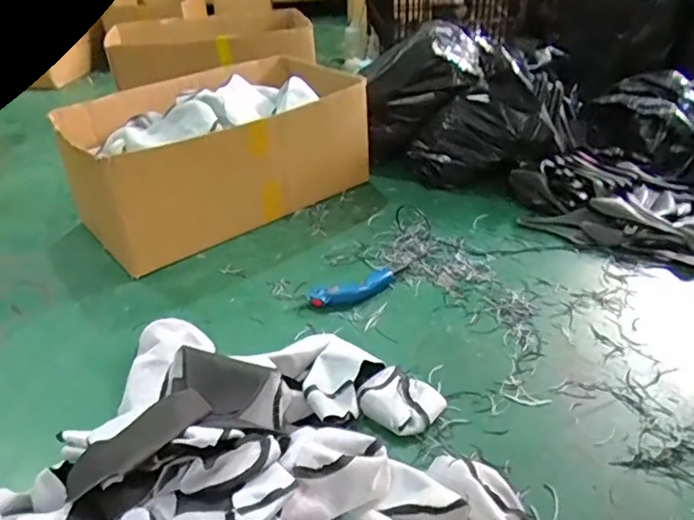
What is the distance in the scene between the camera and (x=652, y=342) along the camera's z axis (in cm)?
116.9

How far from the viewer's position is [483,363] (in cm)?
111.8

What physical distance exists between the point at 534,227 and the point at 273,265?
703 millimetres

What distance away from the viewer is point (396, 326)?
4.007 ft

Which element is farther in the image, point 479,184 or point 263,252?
point 479,184

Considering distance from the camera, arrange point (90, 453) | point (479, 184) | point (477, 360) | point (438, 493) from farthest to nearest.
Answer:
point (479, 184) → point (477, 360) → point (438, 493) → point (90, 453)

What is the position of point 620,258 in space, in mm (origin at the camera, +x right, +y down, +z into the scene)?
(673, -3, 1405)

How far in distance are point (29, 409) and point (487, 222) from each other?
1.155m

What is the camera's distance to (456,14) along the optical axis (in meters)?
2.347

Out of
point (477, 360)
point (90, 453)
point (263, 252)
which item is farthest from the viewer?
point (263, 252)

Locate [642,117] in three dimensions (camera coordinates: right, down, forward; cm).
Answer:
(91.6, -44.3, 177.0)

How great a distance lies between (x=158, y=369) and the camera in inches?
42.73

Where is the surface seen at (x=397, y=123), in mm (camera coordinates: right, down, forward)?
(159, -427, 1780)

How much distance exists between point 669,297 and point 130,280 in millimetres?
1258

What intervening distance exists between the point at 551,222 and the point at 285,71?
0.900 meters

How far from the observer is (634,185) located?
5.148ft

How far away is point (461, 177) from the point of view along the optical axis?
5.586 ft

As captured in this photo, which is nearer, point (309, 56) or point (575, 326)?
point (575, 326)

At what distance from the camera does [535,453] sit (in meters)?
0.950

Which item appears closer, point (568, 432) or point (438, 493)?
point (438, 493)

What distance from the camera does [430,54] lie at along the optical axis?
1.574 meters

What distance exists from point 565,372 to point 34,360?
106.4 cm

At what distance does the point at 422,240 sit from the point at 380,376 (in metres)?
0.512
